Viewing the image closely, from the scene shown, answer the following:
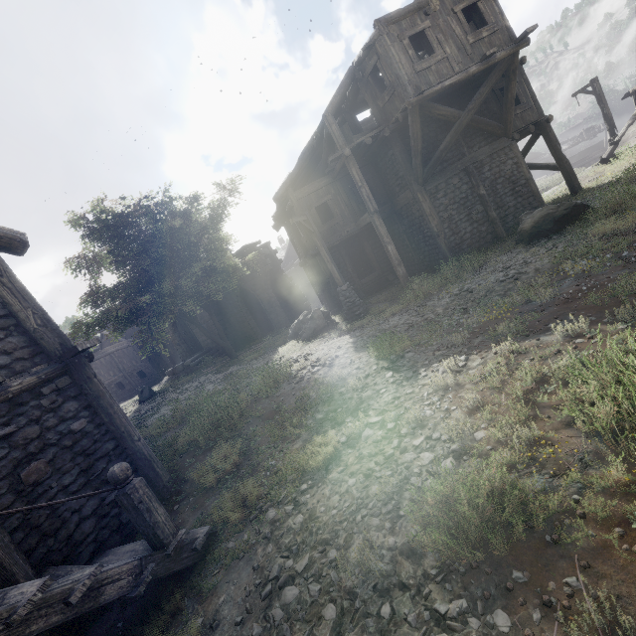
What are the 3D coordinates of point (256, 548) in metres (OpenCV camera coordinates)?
(-0.84, 3.16, 4.37)

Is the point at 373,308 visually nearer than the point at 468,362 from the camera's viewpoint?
No

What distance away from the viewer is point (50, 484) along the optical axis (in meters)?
5.32

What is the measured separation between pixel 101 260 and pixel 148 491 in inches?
580

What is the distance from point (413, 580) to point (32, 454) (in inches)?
240

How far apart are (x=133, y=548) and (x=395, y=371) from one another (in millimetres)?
5726

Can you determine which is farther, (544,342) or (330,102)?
(330,102)

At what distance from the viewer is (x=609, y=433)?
3.28 metres

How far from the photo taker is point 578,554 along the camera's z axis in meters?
2.50

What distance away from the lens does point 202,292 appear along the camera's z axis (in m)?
20.7

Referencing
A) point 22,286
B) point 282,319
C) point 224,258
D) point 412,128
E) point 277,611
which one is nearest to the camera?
point 277,611

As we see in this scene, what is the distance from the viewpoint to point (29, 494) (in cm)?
505

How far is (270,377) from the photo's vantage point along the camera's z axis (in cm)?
980

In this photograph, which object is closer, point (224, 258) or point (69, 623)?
point (69, 623)

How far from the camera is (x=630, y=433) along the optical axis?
317 centimetres

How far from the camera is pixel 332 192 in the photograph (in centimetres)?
1612

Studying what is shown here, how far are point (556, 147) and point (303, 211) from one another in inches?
485

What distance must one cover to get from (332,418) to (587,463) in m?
4.38

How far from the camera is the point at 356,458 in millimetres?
5074

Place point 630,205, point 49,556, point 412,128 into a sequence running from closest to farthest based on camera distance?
point 49,556 → point 630,205 → point 412,128

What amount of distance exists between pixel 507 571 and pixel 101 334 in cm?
4440

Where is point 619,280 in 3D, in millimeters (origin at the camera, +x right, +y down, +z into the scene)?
(5661, -699, 5969)

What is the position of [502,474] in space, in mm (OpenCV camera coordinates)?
(1905, 1618, 3287)
